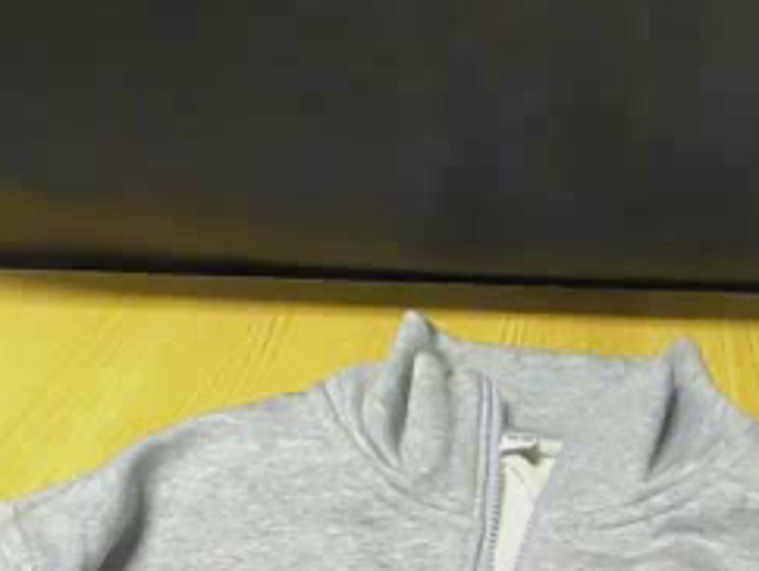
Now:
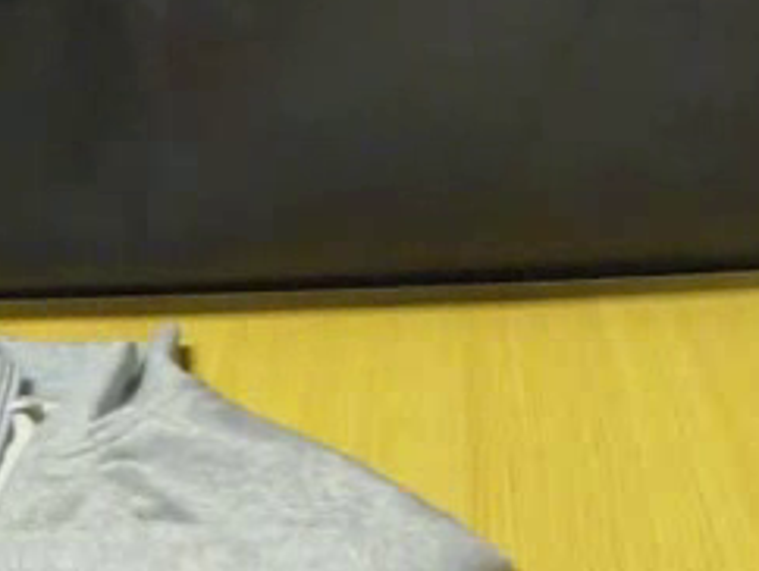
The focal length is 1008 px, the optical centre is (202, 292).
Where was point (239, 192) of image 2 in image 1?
out of view
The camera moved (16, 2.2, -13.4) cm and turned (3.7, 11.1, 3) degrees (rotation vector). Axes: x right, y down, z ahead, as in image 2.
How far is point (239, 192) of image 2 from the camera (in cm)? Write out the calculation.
Match in image 1: out of view, so can't triangulate
Depth by eye ≈ 59.3 cm
